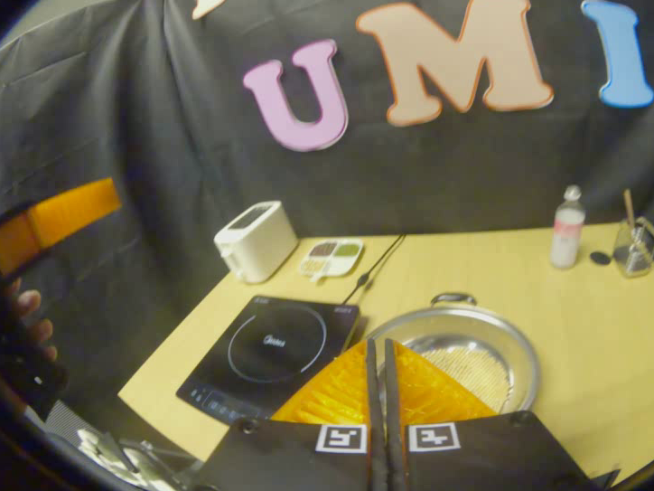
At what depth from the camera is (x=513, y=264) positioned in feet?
1.726

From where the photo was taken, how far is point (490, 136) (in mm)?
503

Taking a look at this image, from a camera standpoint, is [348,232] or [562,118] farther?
[348,232]

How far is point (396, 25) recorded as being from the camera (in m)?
0.425

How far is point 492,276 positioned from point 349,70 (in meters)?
0.602

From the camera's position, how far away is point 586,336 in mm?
298

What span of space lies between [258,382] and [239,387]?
0.113ft

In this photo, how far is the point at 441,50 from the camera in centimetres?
42.6

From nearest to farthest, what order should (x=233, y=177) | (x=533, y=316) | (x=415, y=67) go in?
(x=533, y=316) < (x=415, y=67) < (x=233, y=177)

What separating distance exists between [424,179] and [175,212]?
0.742m

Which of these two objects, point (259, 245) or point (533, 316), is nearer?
point (533, 316)

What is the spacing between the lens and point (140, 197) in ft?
2.585

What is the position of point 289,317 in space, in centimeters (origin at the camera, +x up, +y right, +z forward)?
(-15.5, -7.4, 53.0)

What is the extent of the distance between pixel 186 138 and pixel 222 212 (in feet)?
0.904

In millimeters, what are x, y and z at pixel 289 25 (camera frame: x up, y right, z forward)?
(590, -122, 503)

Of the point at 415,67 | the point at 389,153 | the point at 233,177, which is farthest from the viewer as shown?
the point at 233,177

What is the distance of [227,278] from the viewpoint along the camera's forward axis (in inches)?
33.51

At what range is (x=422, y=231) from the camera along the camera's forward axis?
73.7 cm

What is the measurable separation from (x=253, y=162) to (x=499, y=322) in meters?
0.716

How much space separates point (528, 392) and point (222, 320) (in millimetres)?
654

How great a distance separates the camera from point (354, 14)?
0.439 metres

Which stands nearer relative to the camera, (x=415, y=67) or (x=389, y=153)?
(x=415, y=67)

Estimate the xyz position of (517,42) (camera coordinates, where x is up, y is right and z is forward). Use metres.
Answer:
(0.455, 0.357, 0.339)
